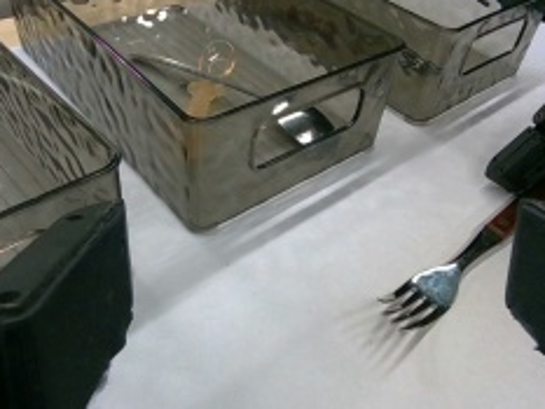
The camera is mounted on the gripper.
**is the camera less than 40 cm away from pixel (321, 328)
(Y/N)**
Y.

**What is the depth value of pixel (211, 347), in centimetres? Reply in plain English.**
Pixel (211, 347) sits 23.2 cm from the camera.

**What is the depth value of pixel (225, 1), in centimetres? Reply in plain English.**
Pixel (225, 1) has a depth from the camera of 42.2 cm.

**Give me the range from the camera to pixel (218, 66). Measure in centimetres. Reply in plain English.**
In this image, the depth of pixel (218, 66) is roughly 40.3 cm.

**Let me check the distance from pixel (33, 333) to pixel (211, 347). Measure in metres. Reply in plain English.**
The Euclidean distance from pixel (33, 333) to pixel (211, 347) measures 0.174 m.

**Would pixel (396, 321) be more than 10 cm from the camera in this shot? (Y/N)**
Y.

